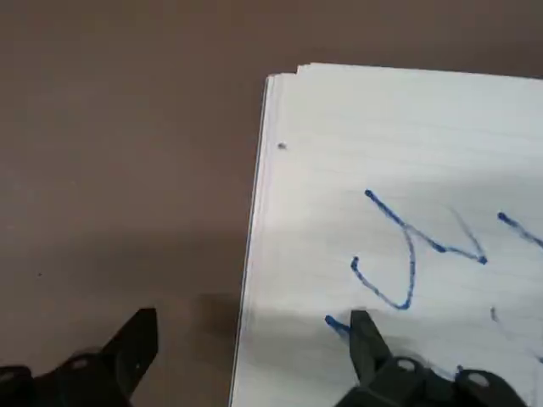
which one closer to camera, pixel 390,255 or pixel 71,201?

Pixel 390,255.

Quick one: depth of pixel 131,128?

17.0 cm.

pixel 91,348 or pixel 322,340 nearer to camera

Pixel 322,340.

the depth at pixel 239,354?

16.4 cm.

